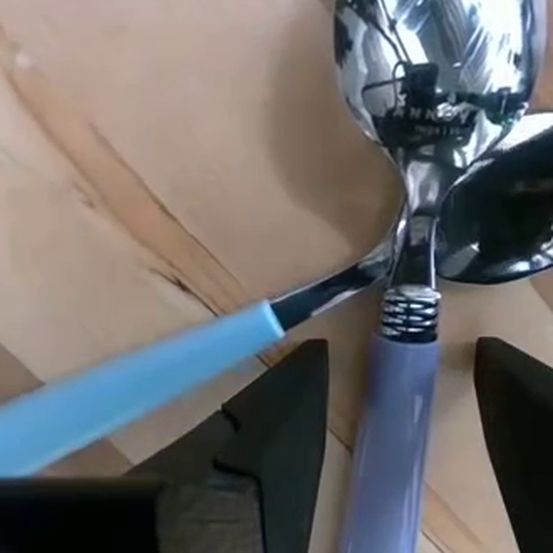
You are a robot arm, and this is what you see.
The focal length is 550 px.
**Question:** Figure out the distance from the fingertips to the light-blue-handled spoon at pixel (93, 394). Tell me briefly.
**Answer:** About 62 mm from the light-blue-handled spoon at pixel (93, 394).

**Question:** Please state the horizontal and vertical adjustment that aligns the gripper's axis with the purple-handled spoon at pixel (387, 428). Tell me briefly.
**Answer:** I'd say 3 mm to the left and 11 mm down.

